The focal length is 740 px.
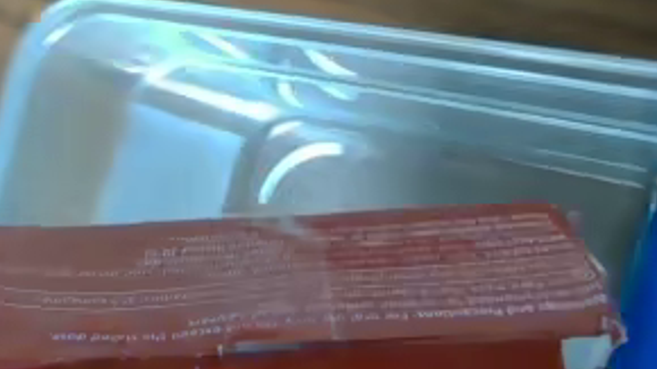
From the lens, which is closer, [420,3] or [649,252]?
[649,252]

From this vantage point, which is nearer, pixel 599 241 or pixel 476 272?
pixel 476 272

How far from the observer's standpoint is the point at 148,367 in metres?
0.077

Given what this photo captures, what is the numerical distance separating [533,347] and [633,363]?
10.7 centimetres

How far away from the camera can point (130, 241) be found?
0.092 meters

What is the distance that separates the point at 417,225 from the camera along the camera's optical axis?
0.310 ft

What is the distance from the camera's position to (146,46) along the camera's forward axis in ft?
0.508

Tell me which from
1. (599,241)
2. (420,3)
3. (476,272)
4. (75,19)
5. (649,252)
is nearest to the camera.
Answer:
(476,272)

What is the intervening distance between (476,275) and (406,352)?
1.4 centimetres

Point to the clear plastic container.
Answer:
[211,73]

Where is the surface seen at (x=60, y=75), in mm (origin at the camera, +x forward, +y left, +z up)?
(150, 57, 23)

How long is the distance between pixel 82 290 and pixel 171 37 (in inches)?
3.18

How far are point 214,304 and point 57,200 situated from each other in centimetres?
8.8

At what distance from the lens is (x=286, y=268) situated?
88 mm

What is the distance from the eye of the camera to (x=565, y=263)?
8.8 centimetres

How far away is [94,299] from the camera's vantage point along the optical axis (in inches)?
3.28

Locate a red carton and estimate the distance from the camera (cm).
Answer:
(259, 333), 7.9 cm

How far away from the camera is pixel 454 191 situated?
0.215m

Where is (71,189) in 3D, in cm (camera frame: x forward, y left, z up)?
(15.8, 5.7, -0.1)
